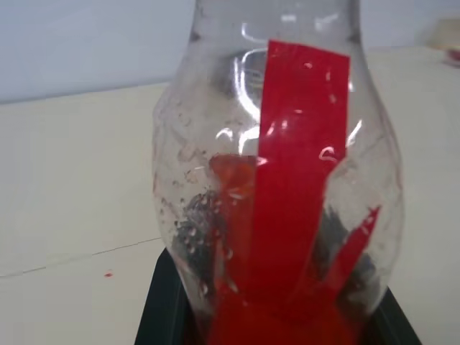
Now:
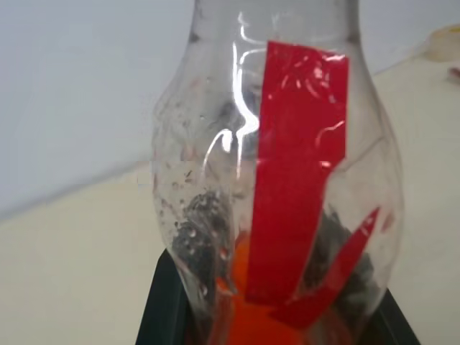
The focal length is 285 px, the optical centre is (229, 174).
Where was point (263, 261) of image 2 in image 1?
on the gripper
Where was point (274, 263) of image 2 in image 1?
on the gripper
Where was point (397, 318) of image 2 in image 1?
on the gripper
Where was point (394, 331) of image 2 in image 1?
on the gripper
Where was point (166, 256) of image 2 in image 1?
on the gripper
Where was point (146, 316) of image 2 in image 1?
on the gripper
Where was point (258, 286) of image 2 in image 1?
on the gripper
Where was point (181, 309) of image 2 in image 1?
on the gripper
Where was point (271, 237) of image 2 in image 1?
on the gripper
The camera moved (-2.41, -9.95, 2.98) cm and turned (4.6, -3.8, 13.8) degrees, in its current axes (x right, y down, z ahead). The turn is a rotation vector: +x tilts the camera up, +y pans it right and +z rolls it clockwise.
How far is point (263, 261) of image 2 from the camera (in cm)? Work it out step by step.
Same point in image 1: it moves with the camera, so can't triangulate
Depth ≈ 6.0 cm
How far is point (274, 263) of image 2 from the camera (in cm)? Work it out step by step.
Same point in image 1: it moves with the camera, so can't triangulate
Depth ≈ 5.9 cm
